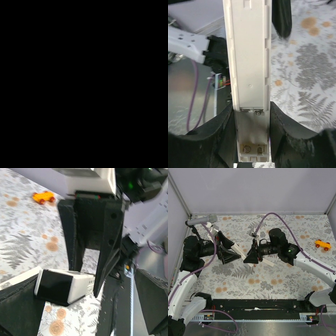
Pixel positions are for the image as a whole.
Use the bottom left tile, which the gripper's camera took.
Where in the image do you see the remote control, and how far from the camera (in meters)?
[64, 286], 0.100 meters

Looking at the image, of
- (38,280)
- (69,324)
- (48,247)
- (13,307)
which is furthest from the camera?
(48,247)

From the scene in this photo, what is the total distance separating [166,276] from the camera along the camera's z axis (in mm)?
731

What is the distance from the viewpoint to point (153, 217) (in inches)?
19.14

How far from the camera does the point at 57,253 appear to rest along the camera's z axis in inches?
22.72

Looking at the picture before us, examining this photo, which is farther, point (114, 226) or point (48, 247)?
point (48, 247)

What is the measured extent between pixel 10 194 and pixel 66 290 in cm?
72.6

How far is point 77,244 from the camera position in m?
0.201

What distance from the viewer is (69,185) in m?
0.183

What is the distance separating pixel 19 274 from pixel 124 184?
0.391m

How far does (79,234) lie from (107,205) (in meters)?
0.062

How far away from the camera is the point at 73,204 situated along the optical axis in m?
0.176

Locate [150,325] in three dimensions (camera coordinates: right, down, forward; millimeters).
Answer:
(49, 54, 106)

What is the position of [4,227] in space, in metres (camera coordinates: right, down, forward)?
(-0.286, -0.088, 0.562)

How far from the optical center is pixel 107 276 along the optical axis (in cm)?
59.6

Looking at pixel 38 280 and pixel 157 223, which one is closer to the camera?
pixel 38 280

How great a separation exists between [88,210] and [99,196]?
0.82 inches

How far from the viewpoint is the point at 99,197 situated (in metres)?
0.173
